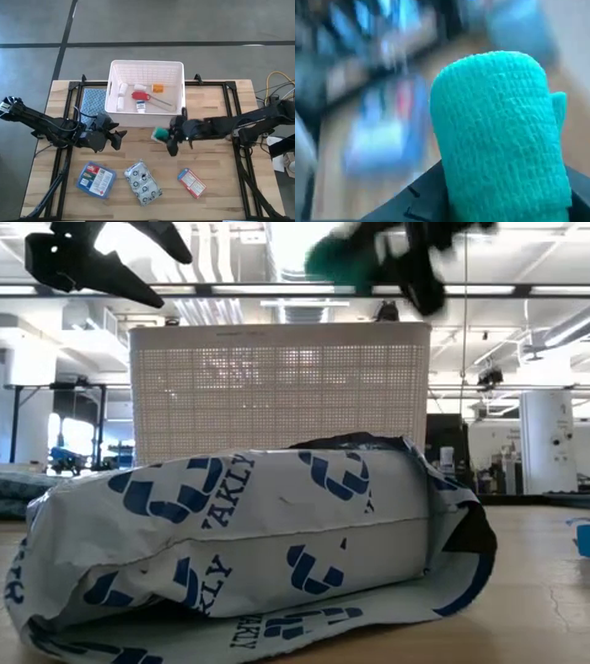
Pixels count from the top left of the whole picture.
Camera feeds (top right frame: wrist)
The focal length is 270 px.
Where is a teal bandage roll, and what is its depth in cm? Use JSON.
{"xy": [499, 147], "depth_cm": 7.1}
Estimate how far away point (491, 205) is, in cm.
6.9
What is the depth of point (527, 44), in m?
0.420
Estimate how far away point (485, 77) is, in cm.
7.4
